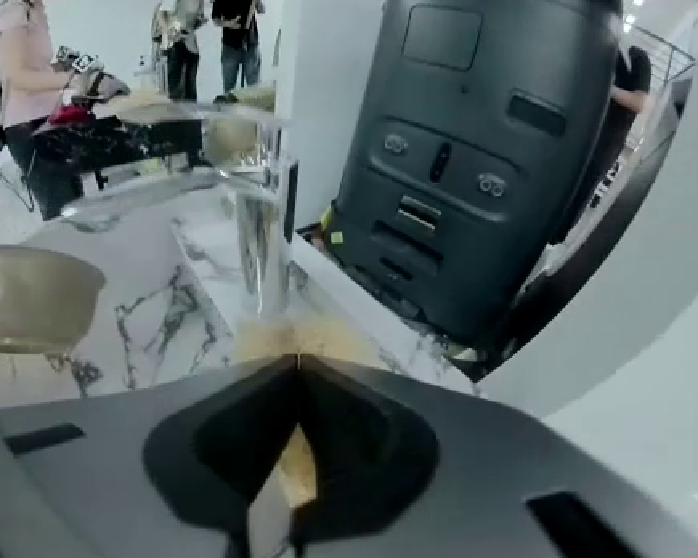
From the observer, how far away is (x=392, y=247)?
0.645 m

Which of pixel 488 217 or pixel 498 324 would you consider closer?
pixel 488 217

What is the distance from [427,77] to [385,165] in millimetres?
216

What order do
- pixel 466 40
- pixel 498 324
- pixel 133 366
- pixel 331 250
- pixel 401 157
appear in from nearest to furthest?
pixel 133 366 < pixel 466 40 < pixel 401 157 < pixel 498 324 < pixel 331 250

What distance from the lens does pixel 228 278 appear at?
0.790 feet

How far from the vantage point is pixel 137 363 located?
25.1 cm

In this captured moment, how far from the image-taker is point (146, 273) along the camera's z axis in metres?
0.303

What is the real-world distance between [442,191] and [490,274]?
21.6 cm

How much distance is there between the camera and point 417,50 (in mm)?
361

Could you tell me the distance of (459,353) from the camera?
0.711 metres

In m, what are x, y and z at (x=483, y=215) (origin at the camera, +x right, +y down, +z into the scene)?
(0.282, -0.121, 0.473)

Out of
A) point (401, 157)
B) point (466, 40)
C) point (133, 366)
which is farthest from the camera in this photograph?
point (401, 157)

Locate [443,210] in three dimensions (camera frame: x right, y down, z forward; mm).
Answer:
(212, -144, 516)

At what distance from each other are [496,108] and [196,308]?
0.626 metres

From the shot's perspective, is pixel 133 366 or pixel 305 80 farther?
pixel 305 80

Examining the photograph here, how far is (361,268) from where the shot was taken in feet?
2.455

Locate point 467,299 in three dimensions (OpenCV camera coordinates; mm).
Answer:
(293, 54, 593)

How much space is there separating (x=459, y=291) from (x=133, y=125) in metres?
0.963

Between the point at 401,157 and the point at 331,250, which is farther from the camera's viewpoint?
the point at 331,250

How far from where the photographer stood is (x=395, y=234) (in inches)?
24.94

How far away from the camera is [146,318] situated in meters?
0.295

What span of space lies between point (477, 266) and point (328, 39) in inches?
27.48

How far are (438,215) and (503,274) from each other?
0.197 meters
